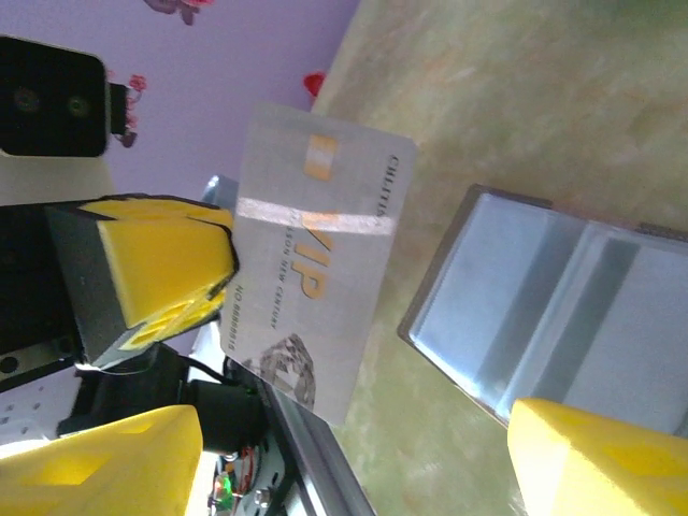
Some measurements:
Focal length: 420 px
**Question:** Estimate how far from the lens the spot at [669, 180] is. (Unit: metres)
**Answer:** About 0.166 metres.

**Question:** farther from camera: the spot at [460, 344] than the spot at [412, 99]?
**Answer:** No.

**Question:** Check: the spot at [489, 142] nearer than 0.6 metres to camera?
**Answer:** Yes.

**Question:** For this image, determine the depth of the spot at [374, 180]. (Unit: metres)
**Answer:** About 0.106 metres.

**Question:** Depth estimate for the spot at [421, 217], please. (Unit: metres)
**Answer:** About 0.291 metres.

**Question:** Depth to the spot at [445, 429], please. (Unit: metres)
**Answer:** About 0.217 metres.

